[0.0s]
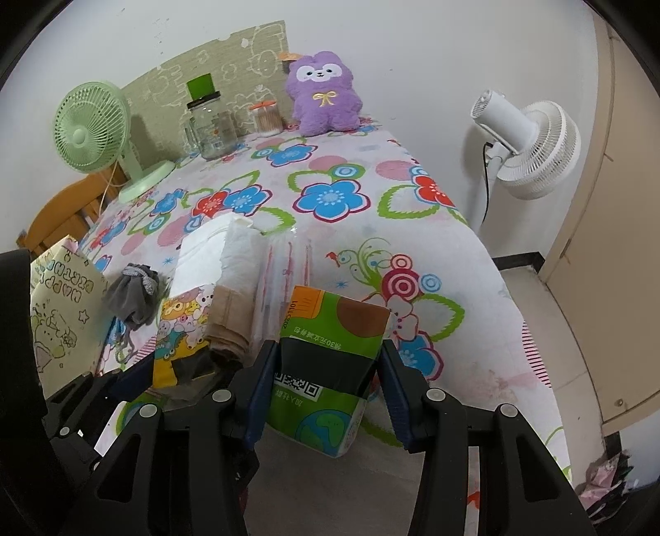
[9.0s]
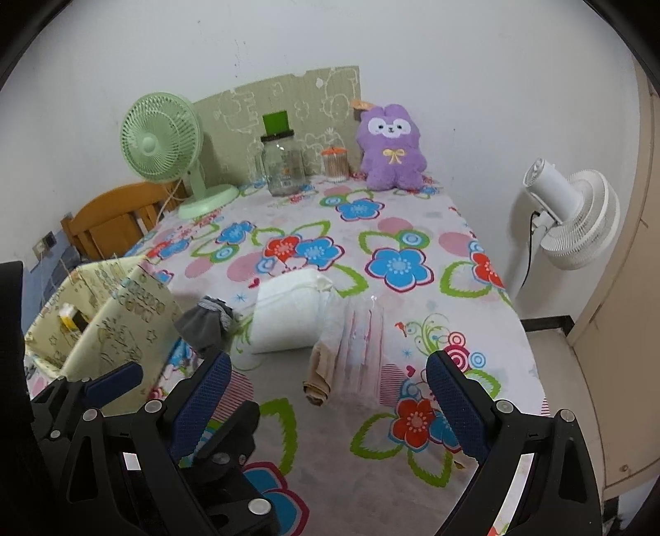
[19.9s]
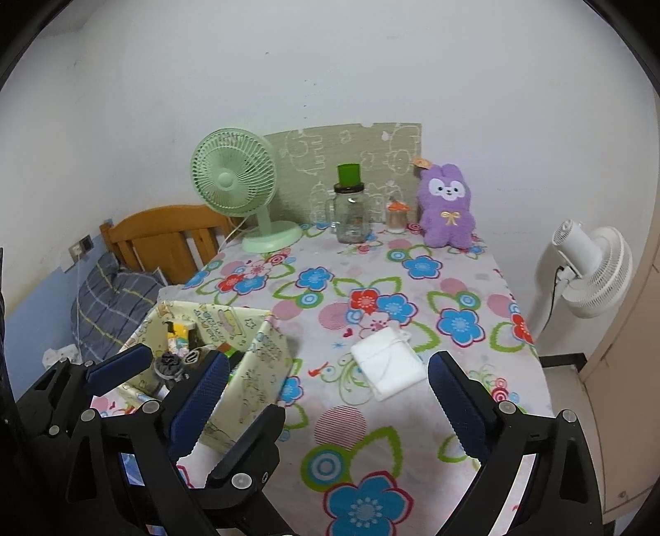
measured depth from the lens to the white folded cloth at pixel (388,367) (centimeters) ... 28.6
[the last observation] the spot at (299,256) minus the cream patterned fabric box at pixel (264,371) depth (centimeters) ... 33.4
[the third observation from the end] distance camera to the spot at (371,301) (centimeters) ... 16.9
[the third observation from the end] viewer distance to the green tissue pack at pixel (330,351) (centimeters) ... 10.7
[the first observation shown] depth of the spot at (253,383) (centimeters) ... 8.4
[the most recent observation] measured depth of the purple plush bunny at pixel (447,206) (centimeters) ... 51.3
